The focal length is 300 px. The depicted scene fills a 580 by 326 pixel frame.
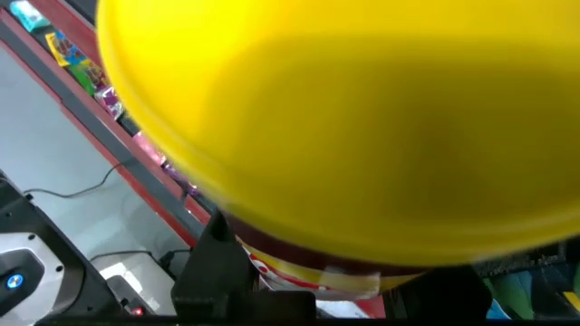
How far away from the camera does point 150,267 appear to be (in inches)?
39.28

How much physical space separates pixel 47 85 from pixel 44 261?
114.6cm

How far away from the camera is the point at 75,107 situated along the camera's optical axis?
1195mm

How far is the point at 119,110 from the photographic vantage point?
0.76 meters

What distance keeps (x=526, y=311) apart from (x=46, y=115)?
1518mm

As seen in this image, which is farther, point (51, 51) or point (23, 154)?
point (23, 154)

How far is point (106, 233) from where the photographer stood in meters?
1.04

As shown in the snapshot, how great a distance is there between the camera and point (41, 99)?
1.21m

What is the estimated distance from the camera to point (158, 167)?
0.71 m

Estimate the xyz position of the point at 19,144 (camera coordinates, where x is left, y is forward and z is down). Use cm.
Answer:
(101.8, 112.8, -7.7)

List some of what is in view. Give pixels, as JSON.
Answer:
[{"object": "plain yellow plastic lid", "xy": [363, 127]}]

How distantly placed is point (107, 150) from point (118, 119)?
44.8 centimetres

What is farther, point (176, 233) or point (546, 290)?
point (176, 233)

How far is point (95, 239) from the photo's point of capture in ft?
3.39

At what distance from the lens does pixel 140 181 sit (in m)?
1.08

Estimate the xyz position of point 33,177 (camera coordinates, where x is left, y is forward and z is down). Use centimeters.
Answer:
(93.3, 109.0, 4.3)

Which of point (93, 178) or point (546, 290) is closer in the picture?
point (546, 290)

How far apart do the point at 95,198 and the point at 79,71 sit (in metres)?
0.50
